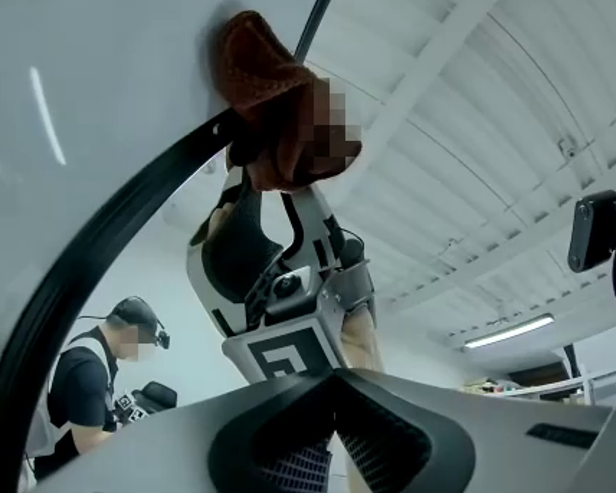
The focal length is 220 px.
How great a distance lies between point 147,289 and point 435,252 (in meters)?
2.879

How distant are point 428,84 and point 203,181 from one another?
6.632 feet

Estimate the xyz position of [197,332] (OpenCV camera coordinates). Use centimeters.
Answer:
(-112.5, 85.1, 201.5)

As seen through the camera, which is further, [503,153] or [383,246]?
[383,246]

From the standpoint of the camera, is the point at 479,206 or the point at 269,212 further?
the point at 269,212

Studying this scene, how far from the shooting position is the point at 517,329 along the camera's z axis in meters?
1.647

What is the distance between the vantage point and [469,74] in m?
0.762

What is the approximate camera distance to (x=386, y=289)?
2.522 m

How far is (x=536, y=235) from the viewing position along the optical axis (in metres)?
1.156

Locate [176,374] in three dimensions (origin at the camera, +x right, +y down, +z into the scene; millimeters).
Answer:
(-1282, 1184, 1745)

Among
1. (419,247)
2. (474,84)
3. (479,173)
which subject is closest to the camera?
(474,84)

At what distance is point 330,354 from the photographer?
0.413ft

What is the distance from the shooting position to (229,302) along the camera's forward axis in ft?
0.517

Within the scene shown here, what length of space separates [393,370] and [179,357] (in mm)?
2385

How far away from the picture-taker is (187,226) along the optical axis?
2.551 metres

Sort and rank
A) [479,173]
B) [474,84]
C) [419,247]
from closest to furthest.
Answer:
[474,84] < [479,173] < [419,247]

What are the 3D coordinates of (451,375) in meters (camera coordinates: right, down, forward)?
(2.191, 2.040, 2.606)

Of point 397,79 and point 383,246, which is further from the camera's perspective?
point 383,246

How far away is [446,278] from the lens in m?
1.954

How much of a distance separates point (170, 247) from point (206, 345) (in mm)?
1165

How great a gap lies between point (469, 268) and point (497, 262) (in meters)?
0.288

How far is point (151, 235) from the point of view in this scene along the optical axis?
231.6 cm

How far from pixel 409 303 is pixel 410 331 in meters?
0.660
